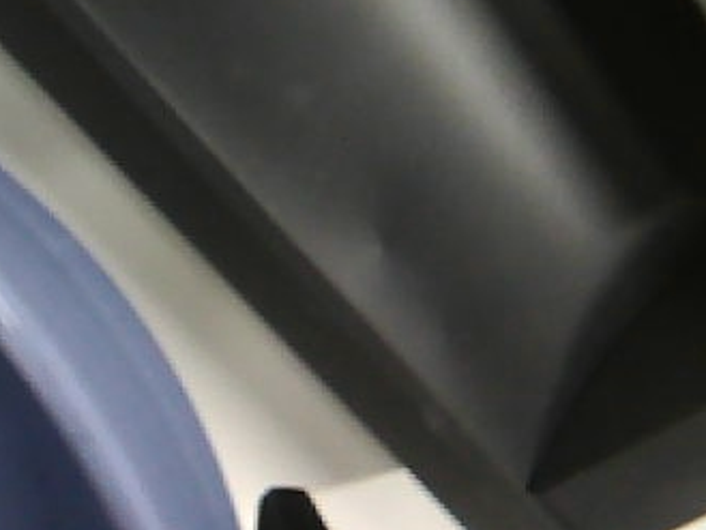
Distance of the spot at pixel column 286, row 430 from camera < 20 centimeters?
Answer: No.
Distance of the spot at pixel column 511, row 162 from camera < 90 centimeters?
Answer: Yes.
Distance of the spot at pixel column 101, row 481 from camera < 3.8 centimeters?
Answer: No.
